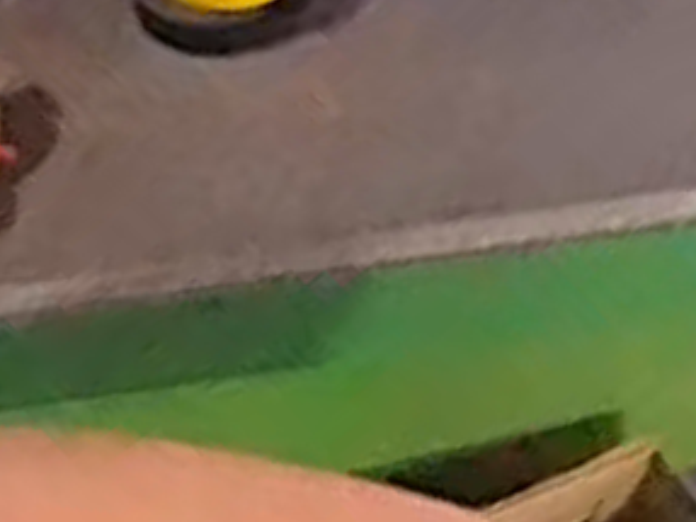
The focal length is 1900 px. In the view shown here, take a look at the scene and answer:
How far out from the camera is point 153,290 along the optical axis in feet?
2.120

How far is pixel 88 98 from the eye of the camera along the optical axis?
71.5cm

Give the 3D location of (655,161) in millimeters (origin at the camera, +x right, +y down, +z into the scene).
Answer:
(112, -36, 693)

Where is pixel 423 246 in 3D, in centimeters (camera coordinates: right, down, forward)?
(2.6, -0.5, 66.6)

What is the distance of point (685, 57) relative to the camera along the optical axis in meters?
0.732

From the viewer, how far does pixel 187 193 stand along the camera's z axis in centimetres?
69.0

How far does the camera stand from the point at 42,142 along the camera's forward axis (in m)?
0.679

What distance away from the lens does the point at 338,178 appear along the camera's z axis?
67.5 centimetres

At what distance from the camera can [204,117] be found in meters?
0.708

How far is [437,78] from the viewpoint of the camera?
71.9 cm

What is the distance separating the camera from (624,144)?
2.293 feet

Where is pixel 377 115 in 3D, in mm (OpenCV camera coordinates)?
(11, -53, 696)
